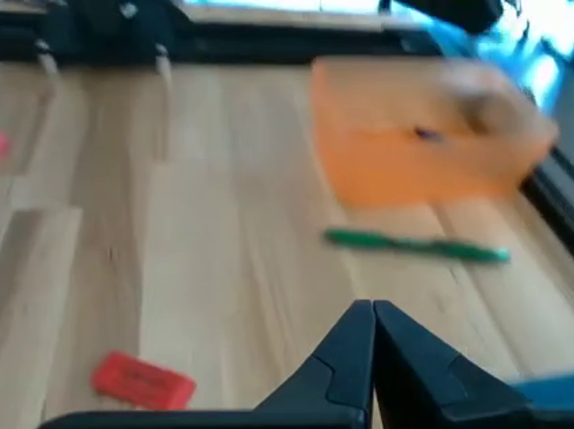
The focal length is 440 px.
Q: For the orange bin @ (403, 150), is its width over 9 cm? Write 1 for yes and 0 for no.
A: 1
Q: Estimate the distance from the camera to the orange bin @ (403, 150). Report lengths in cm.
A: 32.0 cm
